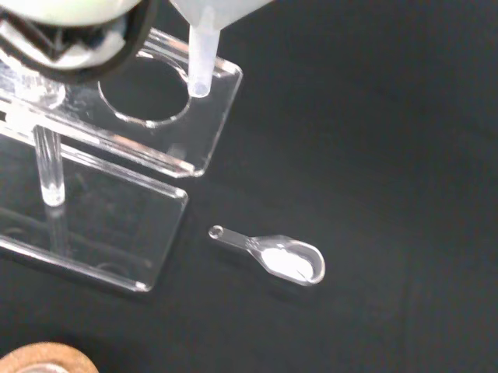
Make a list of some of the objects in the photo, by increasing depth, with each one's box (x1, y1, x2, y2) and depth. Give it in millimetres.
1. clear acrylic stand: [0, 30, 242, 291]; 386 mm
2. clear plastic scoop: [209, 225, 325, 286]; 419 mm

